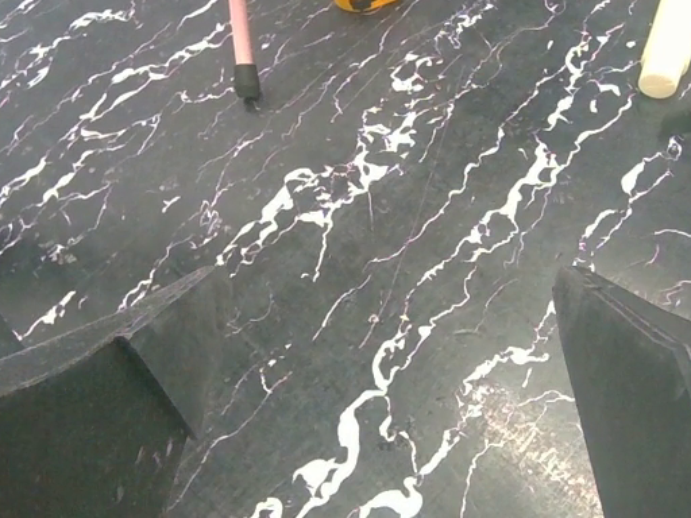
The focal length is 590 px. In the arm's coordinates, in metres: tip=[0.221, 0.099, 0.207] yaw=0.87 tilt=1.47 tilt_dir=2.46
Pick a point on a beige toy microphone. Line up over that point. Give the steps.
Beige toy microphone: at (666, 45)
Where the gripper would land: (452, 440)
Error right in the image ~ 0.165 m
Error up in the image ~ 0.243 m
Image right, in the arm's axes = (cos(yaw), sin(yaw)) = (cos(0.87), sin(0.87)) = (0.645, 0.764)
Image up, in the arm's axes = (-sin(yaw), cos(yaw)) = (-0.764, 0.645)
Move = error right * image right + error up * image up = 0.165 * (0.645, 0.764) + 0.243 * (-0.764, 0.645) = (-0.079, 0.283) m
Goal = tip + move = (0.221, 0.099) + (-0.079, 0.283) = (0.142, 0.382) m
Distance to move = sqrt((-0.079)**2 + 0.283**2) = 0.294 m
Lined up already (within 0.02 m)? 0.294 >= 0.02, so no
